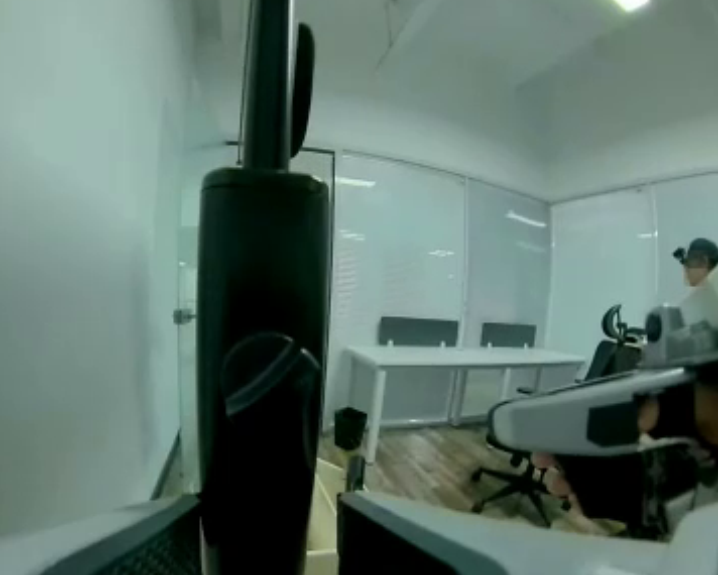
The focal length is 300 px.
| depth offset the point at (523, 170) relative to the frame post near (263, 364) (feet) | 10.6 |
| the point at (460, 325) observed depth (feet) | 9.7 |
| distance from camera to the point at (105, 176) (feet) | 2.5 |
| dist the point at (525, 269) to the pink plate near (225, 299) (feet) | No pink plate in view |
